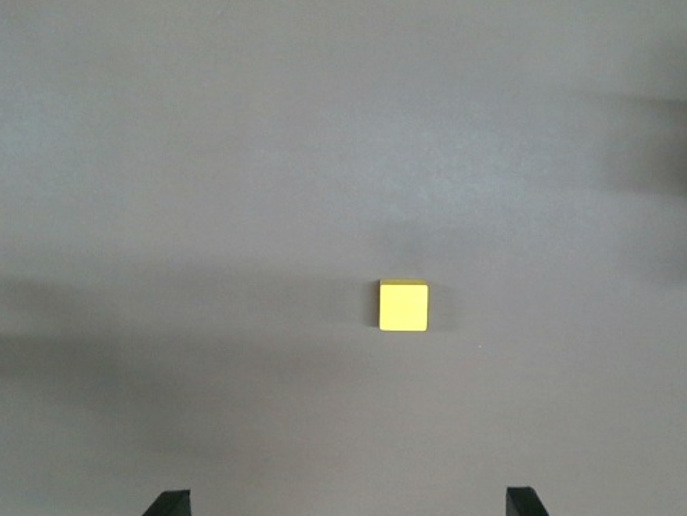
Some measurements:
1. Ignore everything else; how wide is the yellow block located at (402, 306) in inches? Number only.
2
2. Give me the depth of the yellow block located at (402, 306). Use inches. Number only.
22
